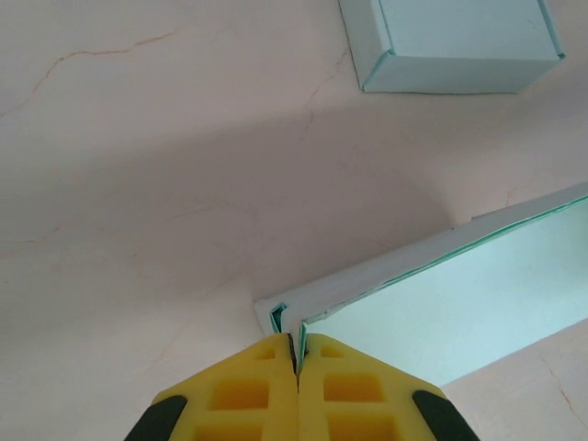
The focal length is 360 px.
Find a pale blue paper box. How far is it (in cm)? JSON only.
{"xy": [425, 46], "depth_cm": 23.5}
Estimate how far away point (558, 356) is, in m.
0.250
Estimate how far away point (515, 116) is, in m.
0.298
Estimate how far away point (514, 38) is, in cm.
25.9
